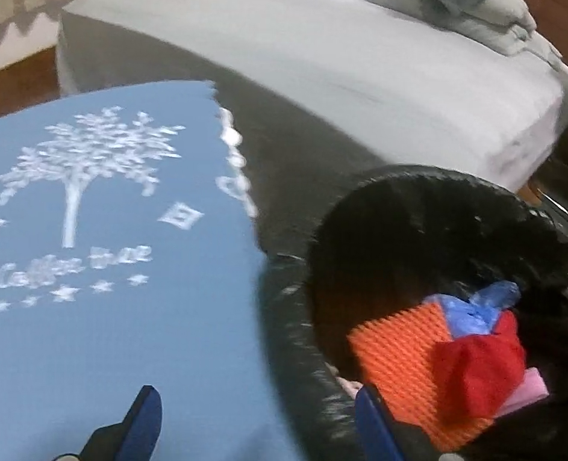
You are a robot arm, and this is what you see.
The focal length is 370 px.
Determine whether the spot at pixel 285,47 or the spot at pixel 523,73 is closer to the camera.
the spot at pixel 285,47
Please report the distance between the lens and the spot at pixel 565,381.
about 25.4 centimeters
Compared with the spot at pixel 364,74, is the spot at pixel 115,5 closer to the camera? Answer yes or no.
no
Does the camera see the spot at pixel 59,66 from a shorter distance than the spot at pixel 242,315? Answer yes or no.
no
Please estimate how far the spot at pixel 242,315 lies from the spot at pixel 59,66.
about 171.4 centimeters
